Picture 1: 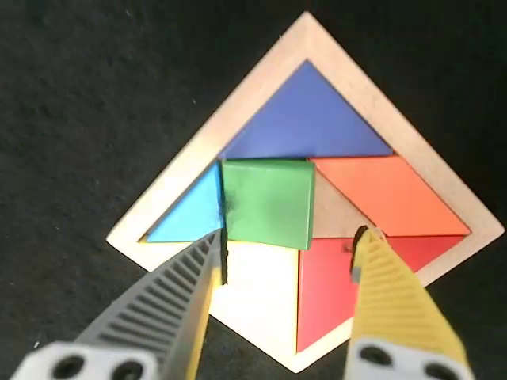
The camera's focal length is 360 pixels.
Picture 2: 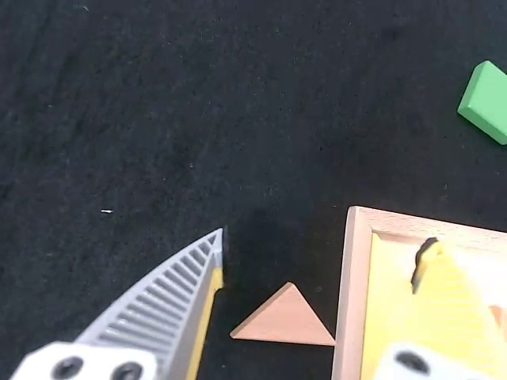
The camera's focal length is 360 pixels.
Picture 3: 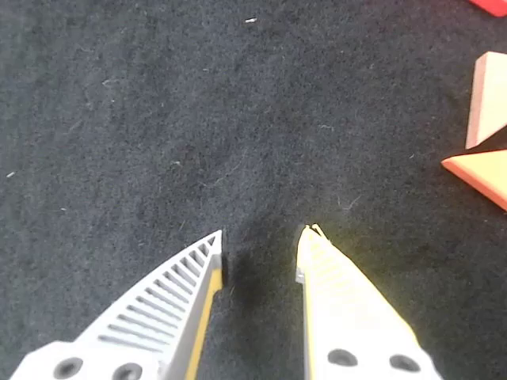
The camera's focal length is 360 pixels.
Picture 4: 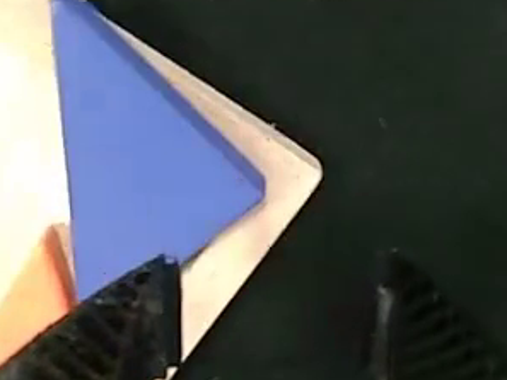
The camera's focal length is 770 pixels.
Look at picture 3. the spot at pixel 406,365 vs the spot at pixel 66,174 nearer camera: the spot at pixel 406,365
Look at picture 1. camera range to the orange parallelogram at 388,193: 6 inches
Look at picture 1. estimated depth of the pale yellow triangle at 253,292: 7 inches
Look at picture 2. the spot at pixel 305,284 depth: 7 inches
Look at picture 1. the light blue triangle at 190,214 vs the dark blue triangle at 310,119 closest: the dark blue triangle
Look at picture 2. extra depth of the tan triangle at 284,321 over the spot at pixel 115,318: 3 inches
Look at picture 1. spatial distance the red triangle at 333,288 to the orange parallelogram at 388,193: 2 inches
